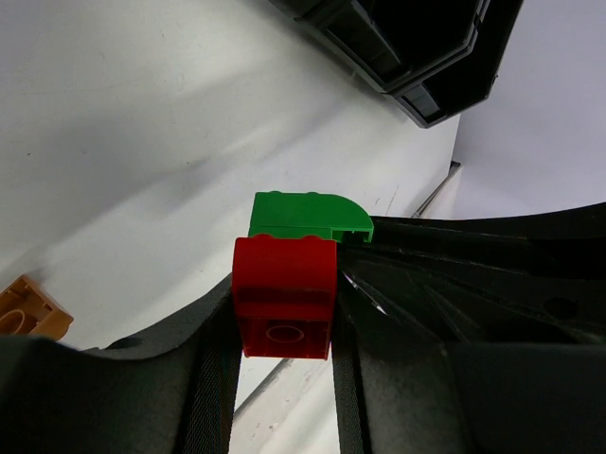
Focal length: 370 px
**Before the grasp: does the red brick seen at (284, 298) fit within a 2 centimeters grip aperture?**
No

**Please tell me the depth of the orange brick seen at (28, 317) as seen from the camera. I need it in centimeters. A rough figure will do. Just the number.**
14

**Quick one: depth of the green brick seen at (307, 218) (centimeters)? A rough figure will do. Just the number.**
14

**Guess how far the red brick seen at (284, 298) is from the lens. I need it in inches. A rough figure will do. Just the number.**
4

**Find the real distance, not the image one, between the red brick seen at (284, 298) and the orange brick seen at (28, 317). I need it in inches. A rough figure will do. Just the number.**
4

